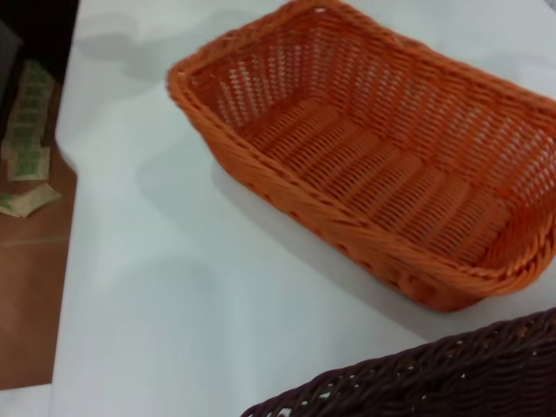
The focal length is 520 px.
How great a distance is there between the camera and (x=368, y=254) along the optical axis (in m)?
0.346

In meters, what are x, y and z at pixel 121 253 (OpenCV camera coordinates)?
(-0.119, 0.032, 0.387)

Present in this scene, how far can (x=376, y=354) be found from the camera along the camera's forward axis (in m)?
0.344

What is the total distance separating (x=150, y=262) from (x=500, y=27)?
49.9cm

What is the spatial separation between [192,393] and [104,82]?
33.2cm

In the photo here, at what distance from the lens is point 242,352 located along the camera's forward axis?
0.341 m

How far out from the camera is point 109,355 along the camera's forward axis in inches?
13.22

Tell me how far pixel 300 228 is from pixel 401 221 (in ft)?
0.260

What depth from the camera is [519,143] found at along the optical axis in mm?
405

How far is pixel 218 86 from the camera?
42.6cm

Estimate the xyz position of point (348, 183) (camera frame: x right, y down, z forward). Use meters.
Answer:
(0.054, -0.022, 0.435)

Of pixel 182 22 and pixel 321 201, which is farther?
pixel 182 22

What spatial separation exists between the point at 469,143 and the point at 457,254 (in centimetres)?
9.7

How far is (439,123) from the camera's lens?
0.436 m

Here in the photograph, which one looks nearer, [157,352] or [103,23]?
[157,352]

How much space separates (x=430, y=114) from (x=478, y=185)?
0.071 meters

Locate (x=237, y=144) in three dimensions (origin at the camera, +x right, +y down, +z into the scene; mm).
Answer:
(-31, -43, 350)

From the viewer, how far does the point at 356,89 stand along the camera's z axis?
1.545 ft

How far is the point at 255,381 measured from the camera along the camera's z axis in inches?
12.92

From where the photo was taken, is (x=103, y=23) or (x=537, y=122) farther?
(x=103, y=23)

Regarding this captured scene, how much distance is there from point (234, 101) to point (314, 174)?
0.092 m
